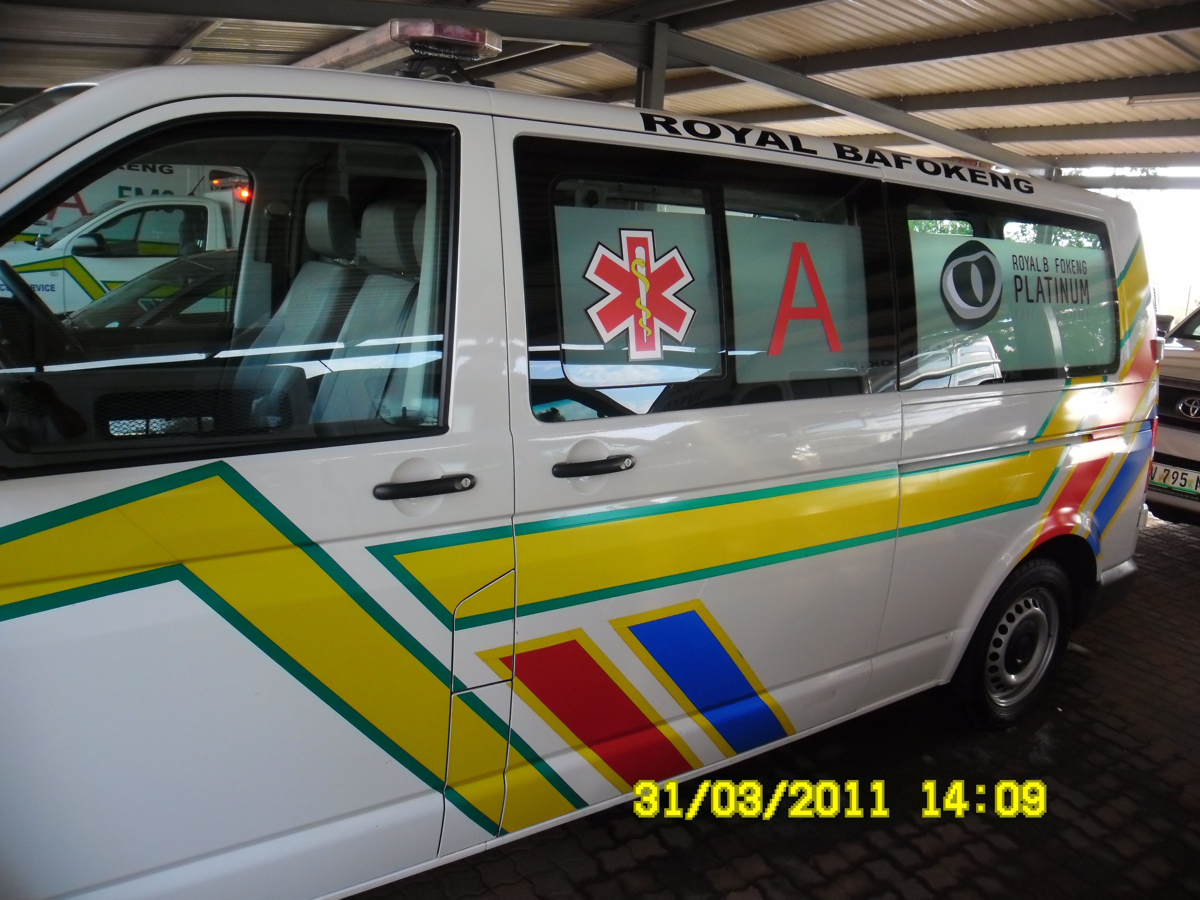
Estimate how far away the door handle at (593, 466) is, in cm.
201.9
